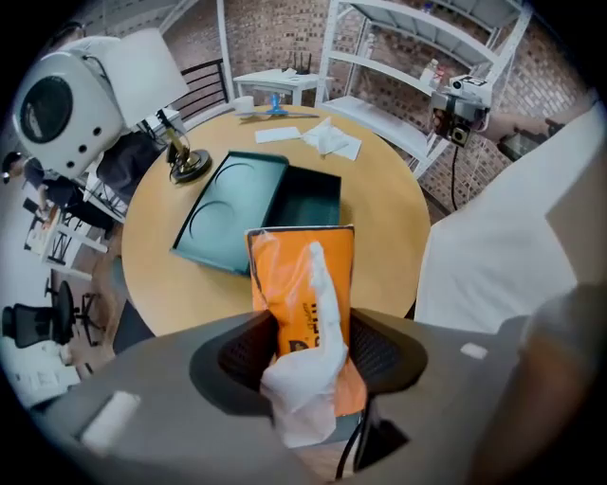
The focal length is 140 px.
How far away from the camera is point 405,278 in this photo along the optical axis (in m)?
0.310

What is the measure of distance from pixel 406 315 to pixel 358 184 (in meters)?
0.381

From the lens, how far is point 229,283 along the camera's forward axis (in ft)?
0.882

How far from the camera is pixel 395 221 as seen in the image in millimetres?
365

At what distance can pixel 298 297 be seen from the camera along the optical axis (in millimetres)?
76

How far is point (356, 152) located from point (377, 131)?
81.8cm

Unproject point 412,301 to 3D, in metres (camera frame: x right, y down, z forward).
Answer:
(0.262, 0.149, 0.292)

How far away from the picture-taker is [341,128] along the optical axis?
51.6cm

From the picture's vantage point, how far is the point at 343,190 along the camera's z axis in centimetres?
38.0

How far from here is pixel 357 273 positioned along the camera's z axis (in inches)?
12.01

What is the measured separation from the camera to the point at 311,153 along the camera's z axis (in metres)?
0.422

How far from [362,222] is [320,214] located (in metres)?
0.114

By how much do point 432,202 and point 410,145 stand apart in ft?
3.742

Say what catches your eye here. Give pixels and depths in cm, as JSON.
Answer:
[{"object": "teal tray", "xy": [257, 209], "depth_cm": 24.6}]

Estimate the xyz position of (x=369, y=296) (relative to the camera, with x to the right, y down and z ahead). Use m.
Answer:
(0.139, 0.120, 0.290)

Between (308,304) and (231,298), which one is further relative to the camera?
(231,298)

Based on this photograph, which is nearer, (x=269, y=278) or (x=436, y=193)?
(x=269, y=278)
